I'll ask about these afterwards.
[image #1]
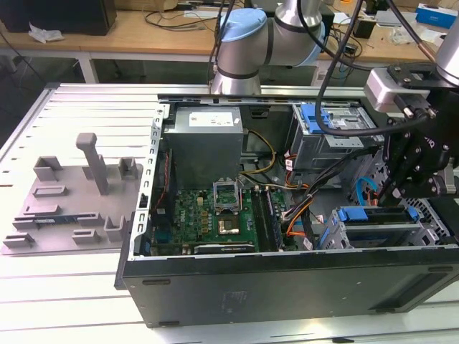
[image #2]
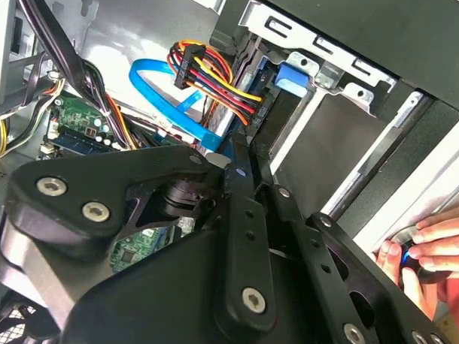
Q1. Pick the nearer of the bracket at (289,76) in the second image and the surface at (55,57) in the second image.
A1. the bracket at (289,76) in the second image

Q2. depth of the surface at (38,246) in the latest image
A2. about 2.5 inches

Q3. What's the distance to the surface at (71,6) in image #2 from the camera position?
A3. about 8.7 inches

